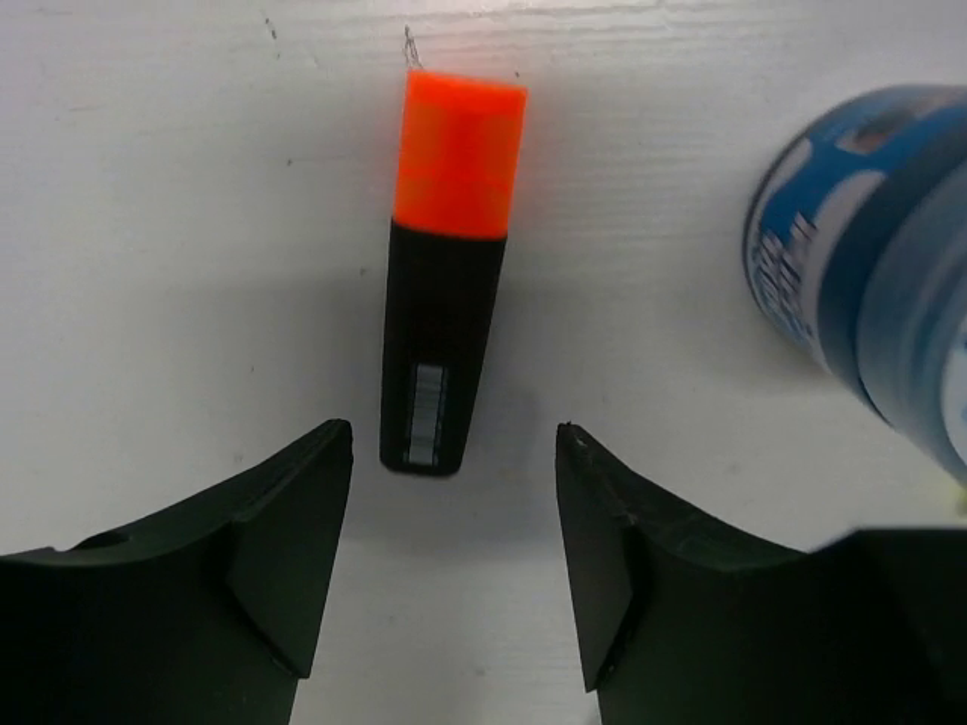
**Question:** Give the straight-line distance between the orange-ended marker at [461, 121] and the tool tip. A rough figure will do.
**Answer:** About 73 millimetres.

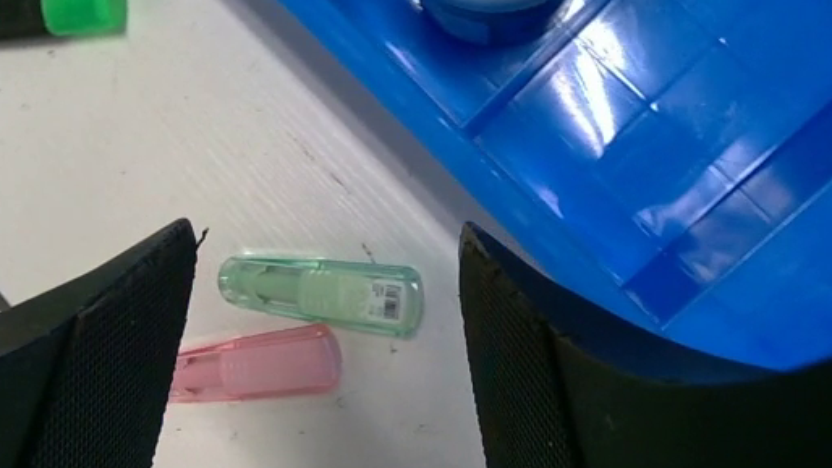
**Question:** Give the straight-line distance between the blue divided bin at [666, 148] and the tool tip. A rough figure will do.
**Answer:** About 149 millimetres.

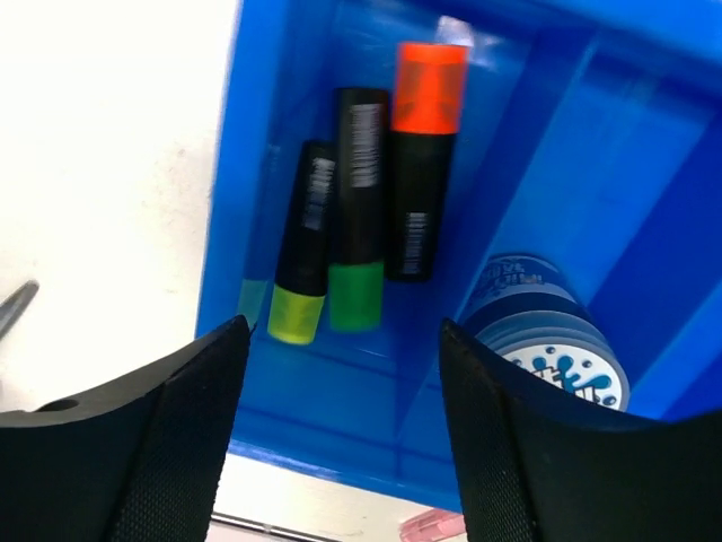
**Question:** Give the straight-line distance between the scissors at [16, 304] and the tool tip. A rough figure will do.
**Answer:** About 233 millimetres.

